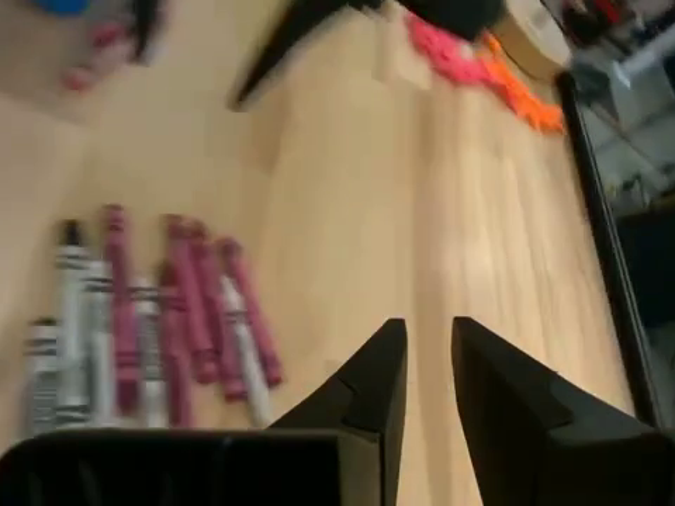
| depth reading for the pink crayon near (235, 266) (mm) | 232 |
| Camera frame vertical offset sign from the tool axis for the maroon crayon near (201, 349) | down |
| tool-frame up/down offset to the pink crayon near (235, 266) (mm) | down 31 |
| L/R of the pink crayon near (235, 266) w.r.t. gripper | left |
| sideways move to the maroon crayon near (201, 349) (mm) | left 96 |
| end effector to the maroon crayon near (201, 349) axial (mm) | 81 |
